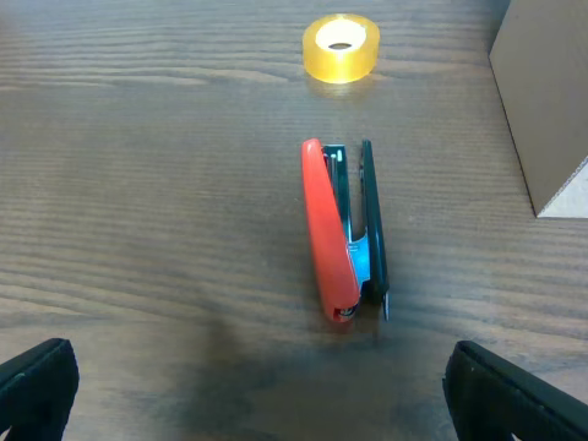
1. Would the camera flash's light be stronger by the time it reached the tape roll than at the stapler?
No
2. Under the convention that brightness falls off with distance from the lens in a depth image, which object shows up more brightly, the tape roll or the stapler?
The stapler
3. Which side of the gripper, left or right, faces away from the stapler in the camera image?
Left
